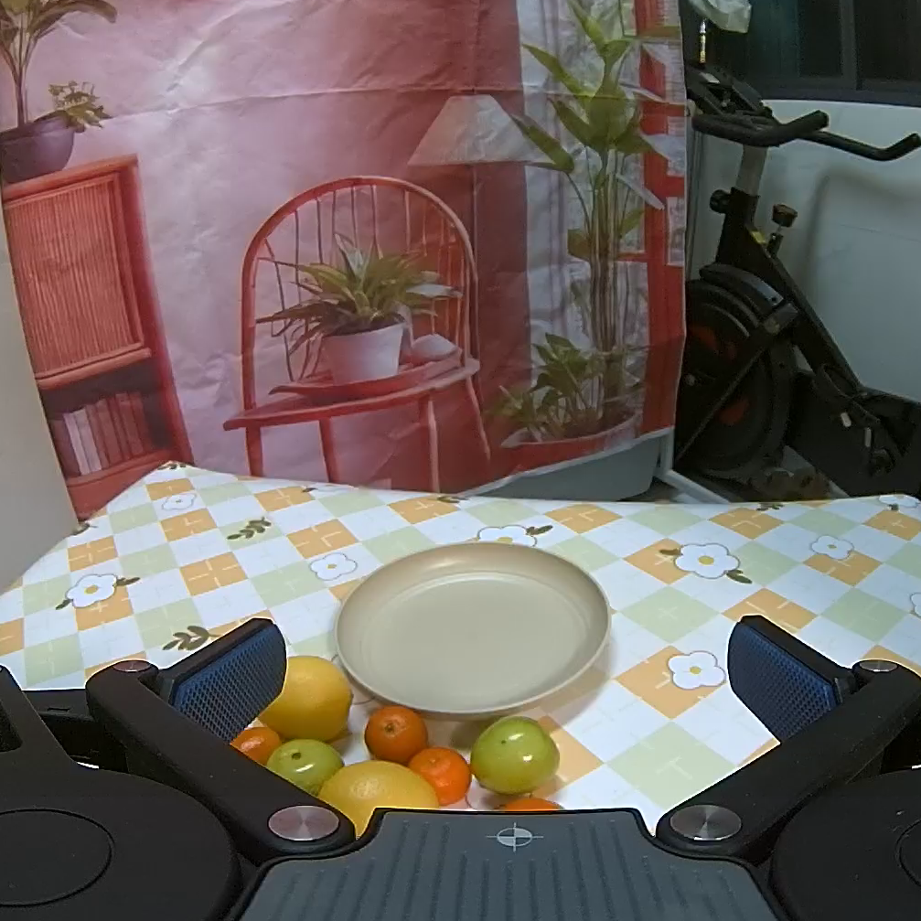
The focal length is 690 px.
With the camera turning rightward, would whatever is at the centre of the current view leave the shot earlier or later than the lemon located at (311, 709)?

Later

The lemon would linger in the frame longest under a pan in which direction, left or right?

Left

